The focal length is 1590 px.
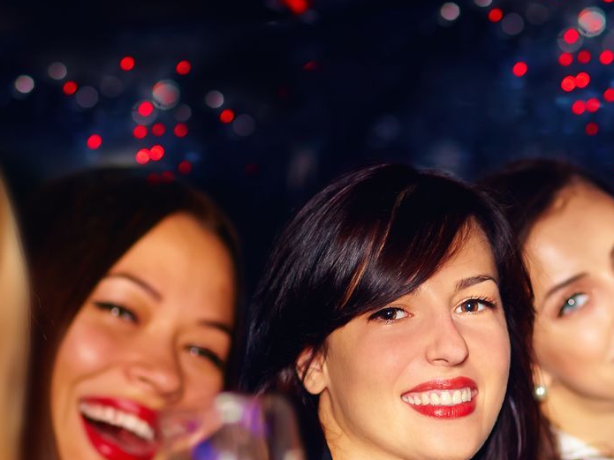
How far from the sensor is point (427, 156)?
13.5 ft

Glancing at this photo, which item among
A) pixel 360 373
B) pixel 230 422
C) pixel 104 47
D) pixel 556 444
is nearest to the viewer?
pixel 230 422

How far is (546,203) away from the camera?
332 centimetres

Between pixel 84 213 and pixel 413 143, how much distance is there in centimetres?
149

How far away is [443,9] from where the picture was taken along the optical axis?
13.5 feet

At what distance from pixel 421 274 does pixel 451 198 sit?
0.56 ft

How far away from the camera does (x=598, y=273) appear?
10.7 ft

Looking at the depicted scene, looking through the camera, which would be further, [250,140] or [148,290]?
[250,140]

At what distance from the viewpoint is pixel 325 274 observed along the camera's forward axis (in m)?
2.63

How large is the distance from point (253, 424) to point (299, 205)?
8.36 ft

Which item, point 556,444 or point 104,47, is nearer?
point 556,444

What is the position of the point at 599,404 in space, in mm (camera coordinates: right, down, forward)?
(619, 370, 3325)

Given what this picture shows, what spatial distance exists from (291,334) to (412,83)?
158 cm

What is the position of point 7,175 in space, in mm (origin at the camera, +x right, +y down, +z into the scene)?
(-556, -99, 3100)

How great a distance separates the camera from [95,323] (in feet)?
9.06

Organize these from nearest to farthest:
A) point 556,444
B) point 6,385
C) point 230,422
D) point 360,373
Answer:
point 230,422
point 6,385
point 360,373
point 556,444

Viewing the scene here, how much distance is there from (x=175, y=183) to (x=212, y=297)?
22cm

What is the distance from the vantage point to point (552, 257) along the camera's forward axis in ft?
10.8

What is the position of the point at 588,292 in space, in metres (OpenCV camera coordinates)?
(0.59, 0.13, 3.28)

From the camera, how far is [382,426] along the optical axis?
8.38 ft

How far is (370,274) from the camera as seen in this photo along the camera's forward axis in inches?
102

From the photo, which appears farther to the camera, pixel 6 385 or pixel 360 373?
pixel 360 373

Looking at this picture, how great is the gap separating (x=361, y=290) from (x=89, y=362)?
0.49 metres
